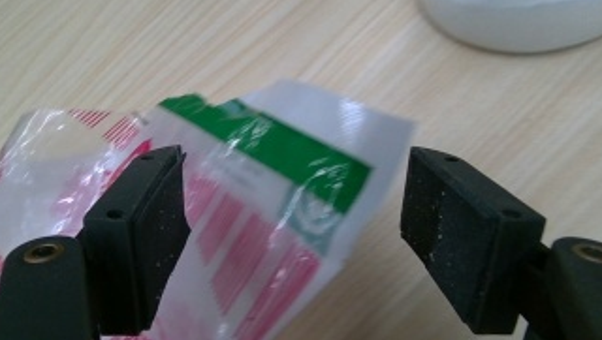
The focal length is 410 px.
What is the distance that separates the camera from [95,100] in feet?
0.652

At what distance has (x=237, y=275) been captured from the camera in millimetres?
90

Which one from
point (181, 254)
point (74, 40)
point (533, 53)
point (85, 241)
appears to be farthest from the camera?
point (74, 40)

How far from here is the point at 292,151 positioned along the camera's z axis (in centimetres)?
9.4

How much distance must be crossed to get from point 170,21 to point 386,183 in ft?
0.473

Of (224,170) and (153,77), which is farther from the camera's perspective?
(153,77)

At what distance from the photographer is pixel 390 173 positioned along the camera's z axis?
5.59 inches

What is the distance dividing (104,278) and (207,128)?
0.155 feet

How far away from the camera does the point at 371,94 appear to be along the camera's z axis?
6.27 inches

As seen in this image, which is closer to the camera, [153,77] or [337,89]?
[337,89]

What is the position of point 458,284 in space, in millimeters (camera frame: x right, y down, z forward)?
(31, 23, 83)

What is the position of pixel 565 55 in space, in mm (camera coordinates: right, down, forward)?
(90, -39, 146)

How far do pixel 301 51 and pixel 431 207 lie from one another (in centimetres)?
10.7

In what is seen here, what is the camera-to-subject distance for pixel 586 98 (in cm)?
13.9

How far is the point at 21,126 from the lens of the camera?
0.412 feet

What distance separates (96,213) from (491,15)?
13.9cm

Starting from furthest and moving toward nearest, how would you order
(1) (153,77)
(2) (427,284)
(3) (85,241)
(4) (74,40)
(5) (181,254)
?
(4) (74,40), (1) (153,77), (2) (427,284), (5) (181,254), (3) (85,241)

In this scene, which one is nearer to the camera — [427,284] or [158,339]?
[158,339]

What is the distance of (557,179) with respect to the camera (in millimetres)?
131

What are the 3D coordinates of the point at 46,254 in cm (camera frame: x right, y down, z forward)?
(-4.3, 1.4, 6.4)

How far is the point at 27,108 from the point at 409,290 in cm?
21.2

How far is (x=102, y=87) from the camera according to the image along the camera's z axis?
0.201 meters

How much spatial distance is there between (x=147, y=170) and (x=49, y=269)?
27 millimetres
